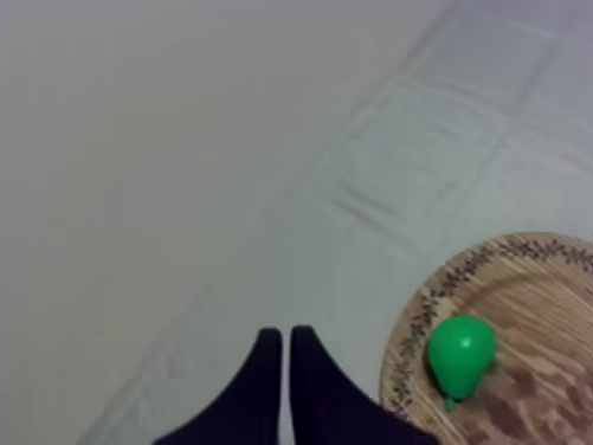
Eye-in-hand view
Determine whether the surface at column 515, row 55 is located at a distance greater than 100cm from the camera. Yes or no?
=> no
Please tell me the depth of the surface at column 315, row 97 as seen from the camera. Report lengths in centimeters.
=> 64.8cm
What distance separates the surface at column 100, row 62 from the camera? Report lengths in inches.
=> 18.2in
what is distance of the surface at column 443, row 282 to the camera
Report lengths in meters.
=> 0.529m
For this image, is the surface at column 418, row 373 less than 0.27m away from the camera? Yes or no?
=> no
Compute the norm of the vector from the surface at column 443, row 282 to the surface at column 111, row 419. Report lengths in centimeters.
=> 48.3cm
